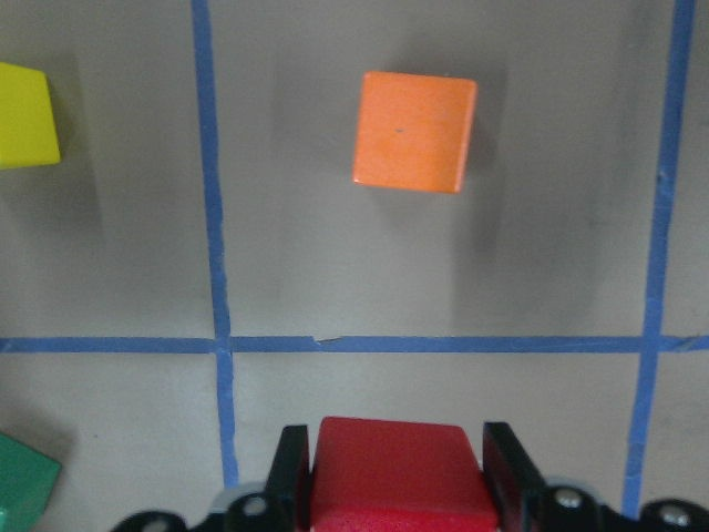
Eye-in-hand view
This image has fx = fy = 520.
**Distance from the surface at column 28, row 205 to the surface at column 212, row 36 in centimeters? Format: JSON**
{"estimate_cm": 14.6}

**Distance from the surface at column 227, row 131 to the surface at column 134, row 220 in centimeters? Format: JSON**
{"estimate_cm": 7.5}

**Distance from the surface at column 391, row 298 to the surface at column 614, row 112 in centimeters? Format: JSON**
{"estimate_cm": 15.1}

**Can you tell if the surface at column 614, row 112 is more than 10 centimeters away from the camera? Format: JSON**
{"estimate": true}

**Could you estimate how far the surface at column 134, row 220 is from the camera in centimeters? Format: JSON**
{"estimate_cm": 29.5}

